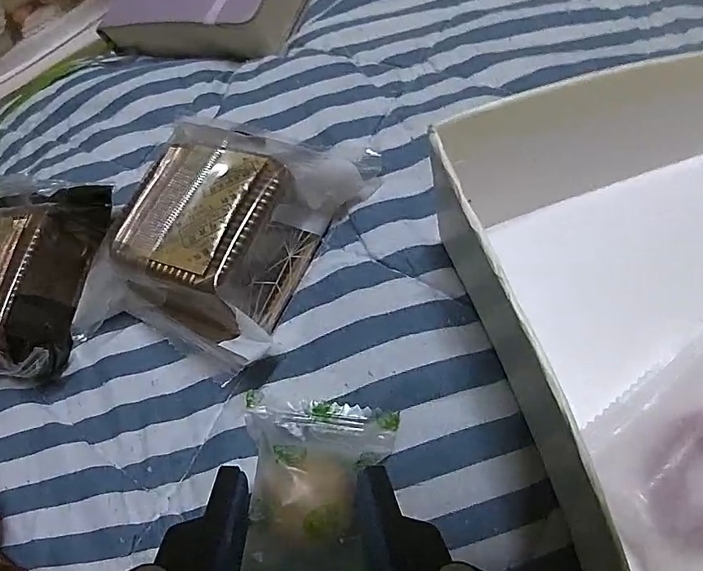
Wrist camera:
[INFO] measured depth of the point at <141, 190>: 15.2 centimetres.
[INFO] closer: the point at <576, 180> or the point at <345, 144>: The point at <576, 180>.
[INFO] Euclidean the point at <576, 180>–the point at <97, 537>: 18.6 centimetres.
